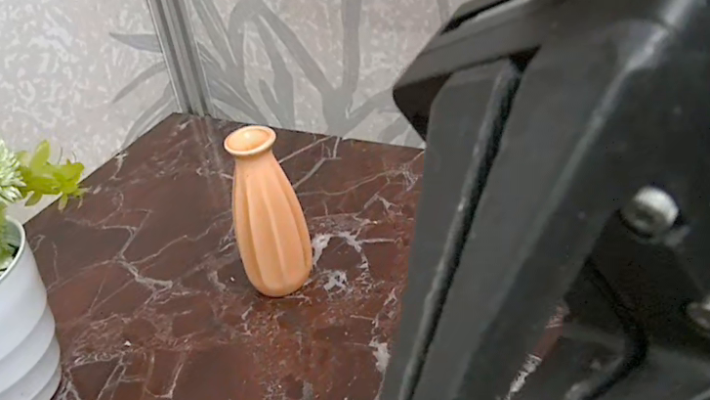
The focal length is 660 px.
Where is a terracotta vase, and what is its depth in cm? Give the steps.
Location: (271, 229)
Opposite edges: (241, 128), (288, 294)
Apparent size = √((288 − 241)² + (294 − 128)²) = 173 px
Physical size ≈ 13.0 cm
Distance = focal length × physical size / apparent size = 660 × 13.0 / 173 = 49.6 cm
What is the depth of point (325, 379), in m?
0.480
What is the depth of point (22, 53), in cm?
69.4
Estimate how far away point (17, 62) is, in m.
0.691
